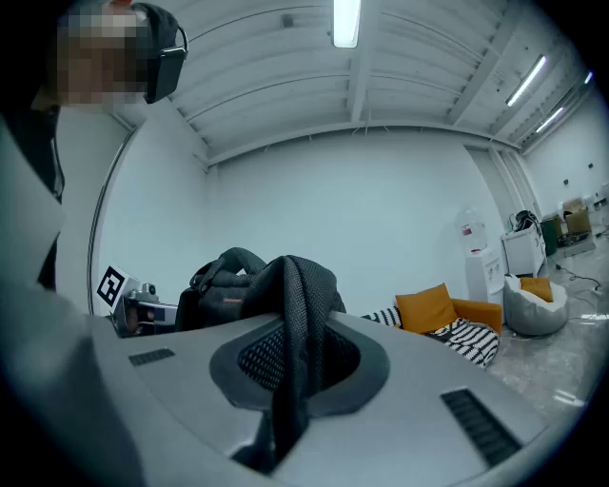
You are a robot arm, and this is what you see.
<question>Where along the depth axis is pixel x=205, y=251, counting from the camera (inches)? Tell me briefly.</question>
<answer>Pixel x=205, y=251 sits about 41.0 inches away.</answer>
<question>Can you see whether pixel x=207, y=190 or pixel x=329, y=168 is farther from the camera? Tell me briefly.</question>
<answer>Pixel x=207, y=190 is farther.</answer>
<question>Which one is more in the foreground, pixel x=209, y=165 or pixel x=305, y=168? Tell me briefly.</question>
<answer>Pretty sure it's pixel x=305, y=168.</answer>
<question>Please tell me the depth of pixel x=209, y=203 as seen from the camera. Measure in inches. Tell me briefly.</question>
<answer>About 48.4 inches.</answer>
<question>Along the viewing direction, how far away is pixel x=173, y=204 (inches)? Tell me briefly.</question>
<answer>Around 41.4 inches.</answer>
